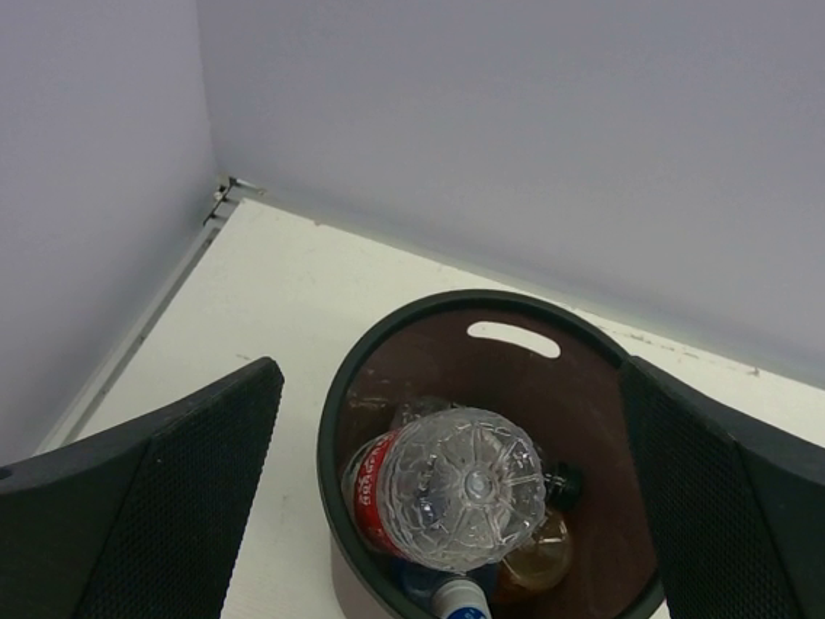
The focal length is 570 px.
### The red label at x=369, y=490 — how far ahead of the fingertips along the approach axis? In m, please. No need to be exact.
0.02m

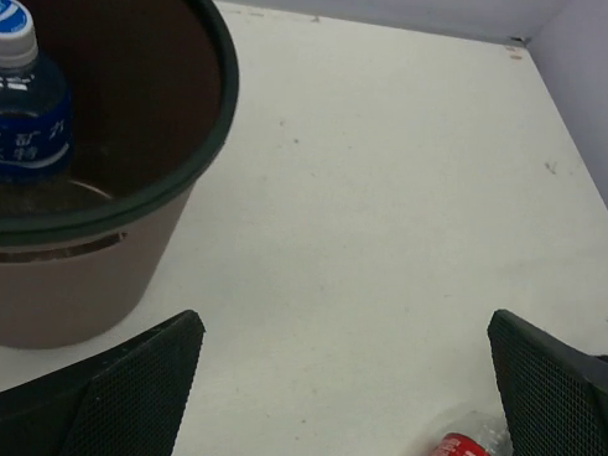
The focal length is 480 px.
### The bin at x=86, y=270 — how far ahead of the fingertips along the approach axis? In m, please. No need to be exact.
0.08m

